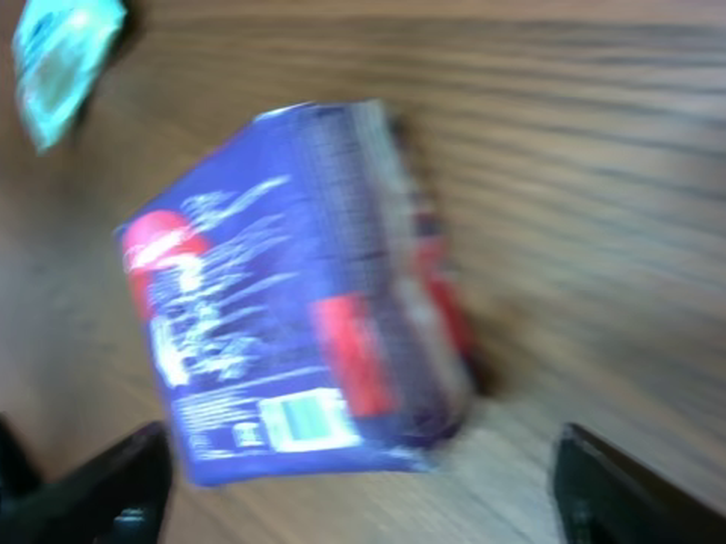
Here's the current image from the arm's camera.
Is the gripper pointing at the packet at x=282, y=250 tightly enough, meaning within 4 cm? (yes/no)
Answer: Yes.
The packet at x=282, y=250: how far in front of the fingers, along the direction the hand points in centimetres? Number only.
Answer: 7.5
